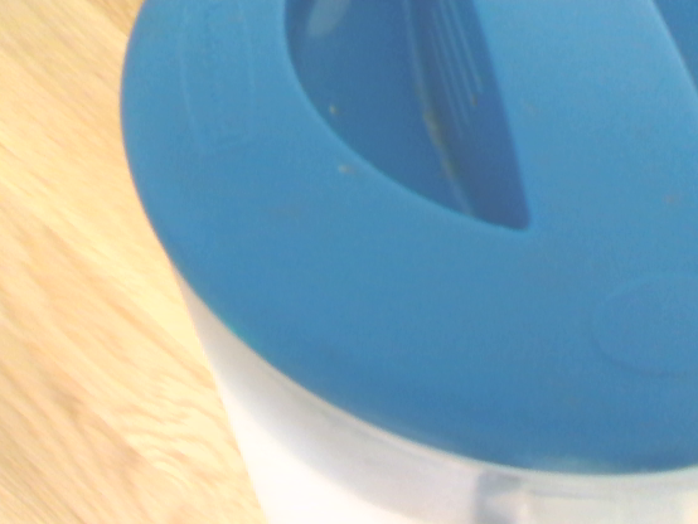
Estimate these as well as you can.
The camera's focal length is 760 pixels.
Q: What's the distance from my viewpoint to point (116, 18) (centimetres)?
A: 42.5
Q: Between point (97, 105) and point (1, 292), how far is it (centimetres)?
A: 11.1
Q: At what distance from the camera does point (177, 363) appear (centimetres)?
A: 40.2
Q: Work out how far point (6, 153) is from the camera's viewpoint. Use centimetres.
A: 40.4
Q: Calculate the distance from point (177, 363) to point (150, 478). Use centimetres.
A: 5.8
Q: Could you check if point (150, 478) is closer to the camera than 90 cm? (yes/no)
A: Yes.
Q: Point (97, 105) is less than 18 cm from camera, true? (yes/no)
A: No.
Q: Depth to point (5, 150), please. Use centimetres.
A: 40.4
